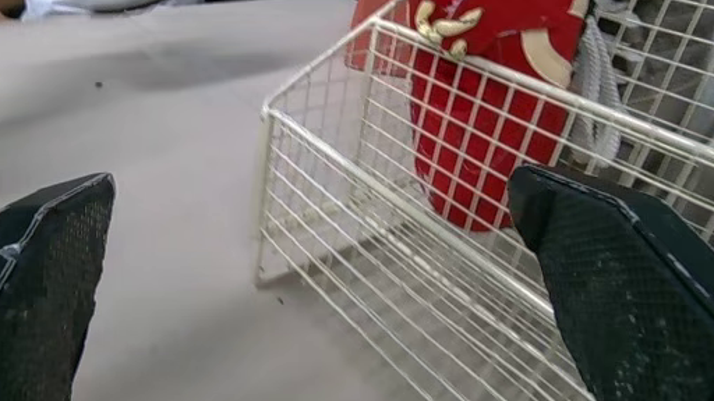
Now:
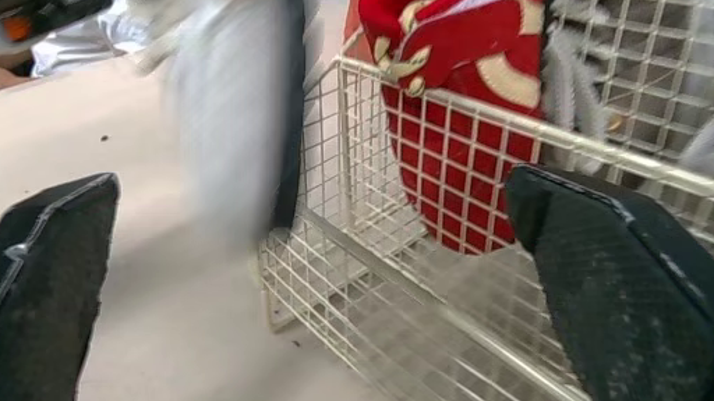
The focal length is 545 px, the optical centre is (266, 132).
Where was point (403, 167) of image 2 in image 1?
[423, 134]
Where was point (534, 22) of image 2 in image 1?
[582, 6]
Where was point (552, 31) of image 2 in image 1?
[591, 23]
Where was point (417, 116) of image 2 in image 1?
[449, 83]
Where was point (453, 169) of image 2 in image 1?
[477, 138]
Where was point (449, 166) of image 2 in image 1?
[473, 135]
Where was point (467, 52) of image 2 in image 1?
[516, 21]
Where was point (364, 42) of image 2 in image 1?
[405, 7]
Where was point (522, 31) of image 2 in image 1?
[571, 11]
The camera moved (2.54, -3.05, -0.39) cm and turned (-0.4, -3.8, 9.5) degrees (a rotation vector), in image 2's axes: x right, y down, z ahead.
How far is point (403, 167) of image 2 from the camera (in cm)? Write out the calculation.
Match in image 1: (423, 134)
Lens distortion: small
With the camera's turn undone = (423, 134) rotated by (0.4, 3.8, -9.5) degrees = (461, 101)
Disparity in y = 101 - 167 = -66 px
Pixels from centre = 101 - 132 = -31 px
Depth = (focal length · move down - pixels from centre · move ahead) / disparity = (545 · (-3.05) - (-31) · (-0.39)) / (-66) = (-1662.25 - 12.09) / (-66) = -1674.34 / (-66) = 25.4 cm
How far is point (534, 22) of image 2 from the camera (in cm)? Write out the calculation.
Match in image 1: (582, 6)
Lens distortion: small
With the camera's turn undone = (582, 6) rotated by (0.4, 3.8, -9.5) degrees = (606, -59)
Disparity in y = -59 - 22 = -81 px
Pixels from centre = -59 - 132 = -191 px
Depth = (focal length · move down - pixels from centre · move ahead) / disparity = (545 · (-3.05) - (-191) · (-0.39)) / (-81) = (-1662.25 - 74.49) / (-81) = -1736.74 / (-81) = 21.4 cm
